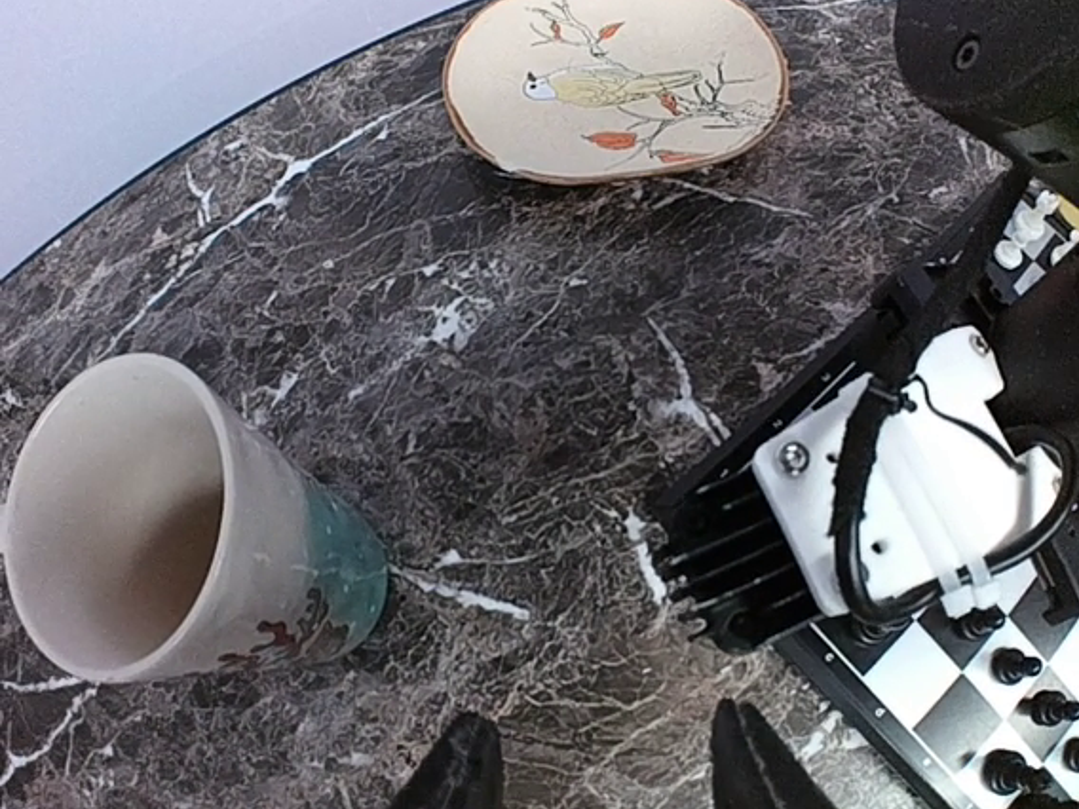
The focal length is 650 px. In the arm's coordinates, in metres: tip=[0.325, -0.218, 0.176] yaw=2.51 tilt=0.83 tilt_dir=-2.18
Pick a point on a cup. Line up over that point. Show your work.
Cup: pixel (171, 549)
Going straight down, the gripper lands at: (617, 691)
Offset right in the picture: about -0.167 m
Offset up in the picture: about 0.044 m
Picture right, in the arm's axes = (cos(yaw), sin(yaw)) = (cos(2.51), sin(2.51)) = (-0.807, 0.590)
Picture up, in the arm's axes = (-sin(yaw), cos(yaw)) = (-0.590, -0.807)
Move = offset right * picture right + offset up * picture up = -0.167 * (-0.807, 0.590) + 0.044 * (-0.590, -0.807) = (0.109, -0.134) m
New position = tip + move = (0.325, -0.218) + (0.109, -0.134) = (0.434, -0.352) m
Distance to move = sqrt(0.109^2 + (-0.134)^2) = 0.173 m
Lined up to begin with (within 0.02 m)? 0.173 >= 0.02, so no
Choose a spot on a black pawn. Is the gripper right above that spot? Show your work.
Black pawn: pixel (1015, 665)
Going straight down, the gripper lands at: (617, 691)
Offset right in the picture: about 0.161 m
Offset up in the picture: about -0.006 m (measured in the arm's xy plane; from this camera angle, the point appears above the landing spot)
Picture right, in the arm's axes = (cos(yaw), sin(yaw)) = (cos(2.51), sin(2.51)) = (-0.807, 0.590)
Picture up, in the arm's axes = (-sin(yaw), cos(yaw)) = (-0.590, -0.807)
Move = offset right * picture right + offset up * picture up = 0.161 * (-0.807, 0.590) + (-0.006) * (-0.590, -0.807) = (-0.126, 0.100) m
New position = tip + move = (0.325, -0.218) + (-0.126, 0.100) = (0.199, -0.118) m
Distance to move = sqrt((-0.126)^2 + 0.100^2) = 0.161 m
Lined up (within 0.02 m)? 0.161 >= 0.02, so no
